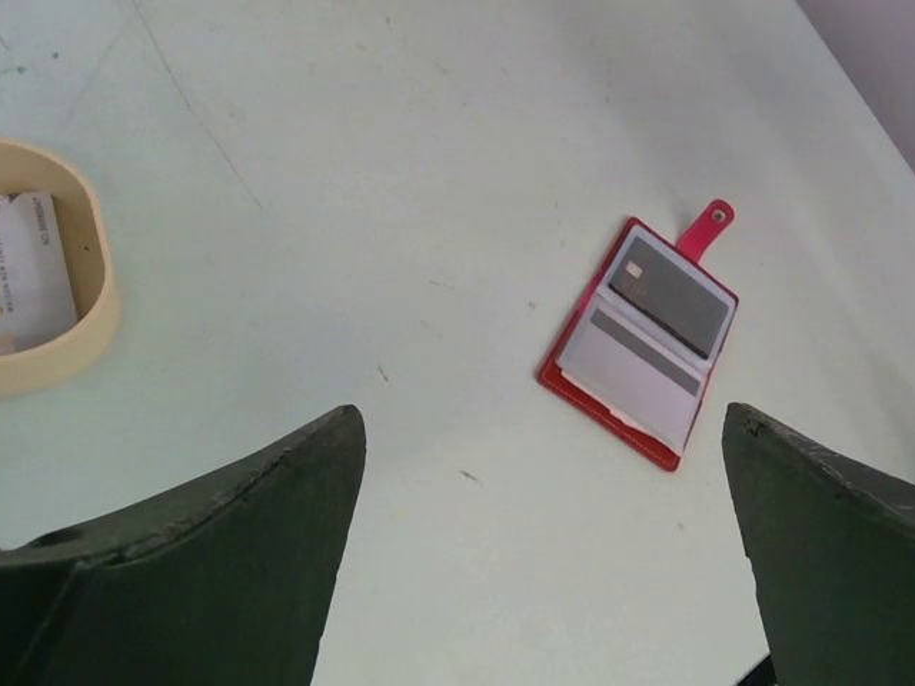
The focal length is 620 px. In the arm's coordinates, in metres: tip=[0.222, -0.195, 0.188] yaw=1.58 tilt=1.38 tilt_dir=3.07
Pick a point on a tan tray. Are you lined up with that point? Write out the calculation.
Tan tray: at (95, 307)
Going straight down, the gripper lands at: (393, 541)
Error right in the image ≈ -0.135 m
Error up in the image ≈ 0.072 m
Image right, in the arm's axes = (cos(yaw), sin(yaw)) = (cos(1.58), sin(1.58)) = (-0.009, 1.000)
Image up, in the arm's axes = (-sin(yaw), cos(yaw)) = (-1.000, -0.009)
Move = error right × image right + error up × image up = -0.135 × (-0.009, 1.000) + 0.072 × (-1.000, -0.009) = (-0.071, -0.136) m
Target = tip + move = (0.222, -0.195) + (-0.071, -0.136) = (0.151, -0.331) m
Length of the move = √((-0.071)² + (-0.136)²) = 0.153 m
Lined up (within 0.02 m)? 0.153 ≥ 0.02, so no
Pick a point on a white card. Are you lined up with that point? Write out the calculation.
White card: at (5, 279)
Going straight down, the gripper lands at: (393, 541)
Error right in the image ≈ -0.177 m
Error up in the image ≈ 0.091 m
Image right, in the arm's axes = (cos(yaw), sin(yaw)) = (cos(1.58), sin(1.58)) = (-0.009, 1.000)
Image up, in the arm's axes = (-sin(yaw), cos(yaw)) = (-1.000, -0.009)
Move = error right × image right + error up × image up = -0.177 × (-0.009, 1.000) + 0.091 × (-1.000, -0.009) = (-0.089, -0.178) m
Target = tip + move = (0.222, -0.195) + (-0.089, -0.178) = (0.133, -0.373) m
Length of the move = √((-0.089)² + (-0.178)²) = 0.199 m
Lined up (within 0.02 m)? 0.199 ≥ 0.02, so no
